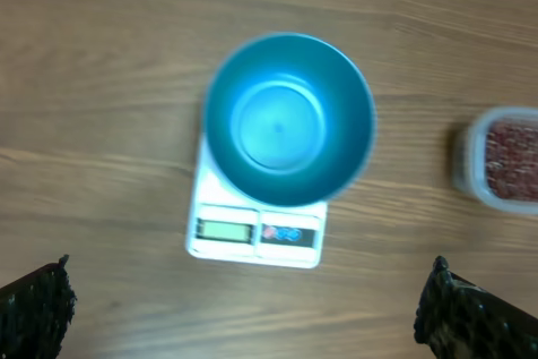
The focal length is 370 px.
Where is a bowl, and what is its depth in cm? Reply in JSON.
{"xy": [289, 117], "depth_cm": 41.7}
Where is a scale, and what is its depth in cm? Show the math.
Location: (244, 230)
Edge pixels: (193, 195), (326, 215)
Span in pixels = √((326 - 193)² + (215 - 195)²) = 134 px
Physical span ≈ 15.6 cm
Distance from the camera = focal length · physical span / span in pixels = 370 · 15.6 / 134 = 43.1 cm
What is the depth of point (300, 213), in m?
0.429
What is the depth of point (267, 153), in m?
0.410
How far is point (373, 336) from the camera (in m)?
0.452
